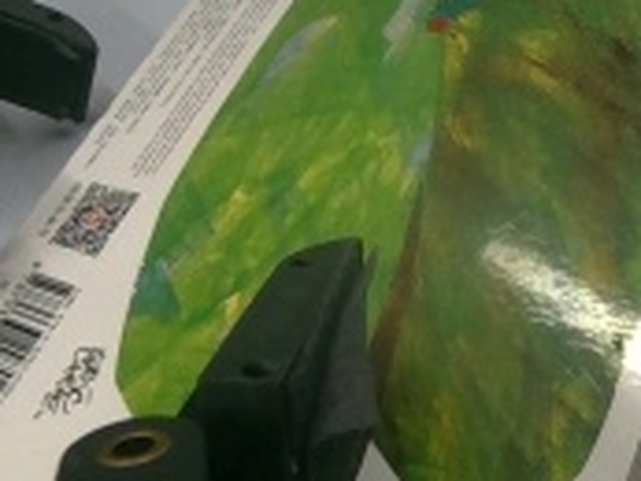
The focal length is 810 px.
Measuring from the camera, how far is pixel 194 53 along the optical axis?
0.174 meters

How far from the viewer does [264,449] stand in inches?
2.67

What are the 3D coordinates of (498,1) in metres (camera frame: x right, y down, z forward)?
(0.032, -0.042, 0.140)

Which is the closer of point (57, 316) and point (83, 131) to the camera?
point (57, 316)

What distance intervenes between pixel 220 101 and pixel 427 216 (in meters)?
0.058

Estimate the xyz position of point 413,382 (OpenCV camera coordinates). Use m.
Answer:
(0.012, 0.019, 0.105)

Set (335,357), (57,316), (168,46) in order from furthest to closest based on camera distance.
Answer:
(168,46)
(57,316)
(335,357)

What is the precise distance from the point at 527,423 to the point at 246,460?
0.048 meters

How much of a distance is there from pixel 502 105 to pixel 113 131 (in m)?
0.082

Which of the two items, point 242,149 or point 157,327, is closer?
point 157,327

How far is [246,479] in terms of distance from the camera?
6.9cm

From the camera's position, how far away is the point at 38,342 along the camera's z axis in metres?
0.140

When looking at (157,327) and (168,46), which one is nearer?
(157,327)

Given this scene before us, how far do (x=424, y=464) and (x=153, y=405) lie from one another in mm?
38

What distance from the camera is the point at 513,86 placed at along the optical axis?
0.128 m

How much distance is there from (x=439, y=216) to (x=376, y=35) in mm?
45

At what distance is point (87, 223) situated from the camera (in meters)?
0.159

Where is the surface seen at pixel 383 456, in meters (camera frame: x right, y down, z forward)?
(0.008, 0.026, 0.097)

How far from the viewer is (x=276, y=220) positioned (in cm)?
13.5

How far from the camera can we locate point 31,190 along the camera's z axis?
0.204 meters

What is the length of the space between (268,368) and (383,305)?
4.3cm

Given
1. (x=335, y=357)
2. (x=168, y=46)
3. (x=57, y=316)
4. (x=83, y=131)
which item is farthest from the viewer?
(x=83, y=131)

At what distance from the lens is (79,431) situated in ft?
0.392
